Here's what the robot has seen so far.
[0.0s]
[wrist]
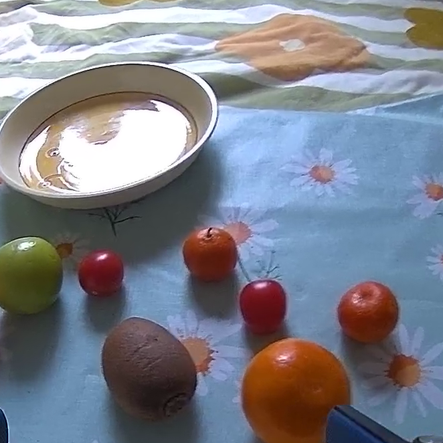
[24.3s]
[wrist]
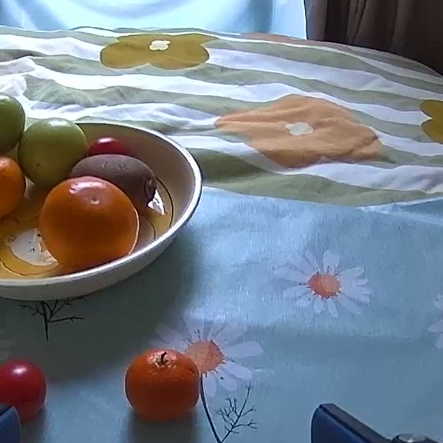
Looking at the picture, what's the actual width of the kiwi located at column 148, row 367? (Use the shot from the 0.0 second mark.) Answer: Approx. 5.1cm
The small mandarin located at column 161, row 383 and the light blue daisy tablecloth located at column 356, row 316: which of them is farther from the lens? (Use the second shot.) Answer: The light blue daisy tablecloth
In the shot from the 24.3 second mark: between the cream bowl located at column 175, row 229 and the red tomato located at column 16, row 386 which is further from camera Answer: The cream bowl
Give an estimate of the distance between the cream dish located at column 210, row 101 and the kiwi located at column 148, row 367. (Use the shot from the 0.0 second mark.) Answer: Approx. 25.4cm
